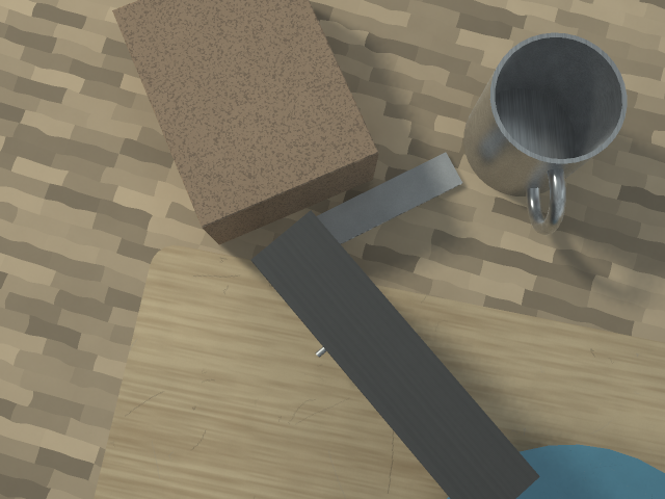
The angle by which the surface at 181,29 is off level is 0 degrees.
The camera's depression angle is 81 degrees.
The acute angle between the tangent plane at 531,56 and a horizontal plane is 90 degrees.
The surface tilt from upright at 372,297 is 90 degrees.
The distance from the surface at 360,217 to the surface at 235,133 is 11.4 cm.
